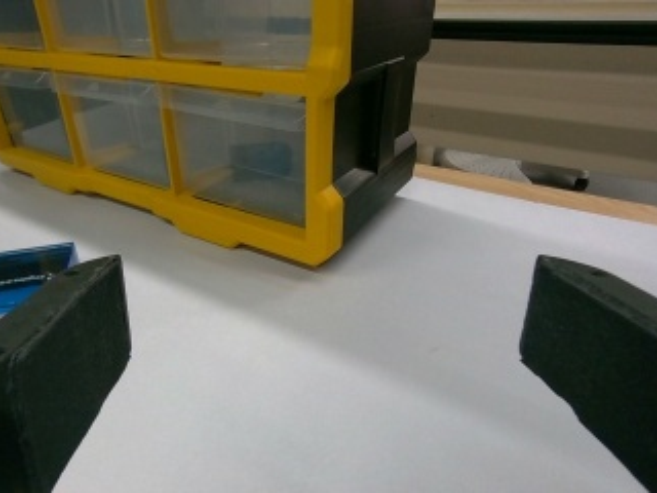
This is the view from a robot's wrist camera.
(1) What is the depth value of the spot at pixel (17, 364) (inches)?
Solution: About 2.2 inches.
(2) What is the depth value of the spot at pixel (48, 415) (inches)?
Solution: About 2.5 inches.
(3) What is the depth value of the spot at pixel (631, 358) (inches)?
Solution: About 2.8 inches.
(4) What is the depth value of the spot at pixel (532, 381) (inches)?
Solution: About 8.3 inches.
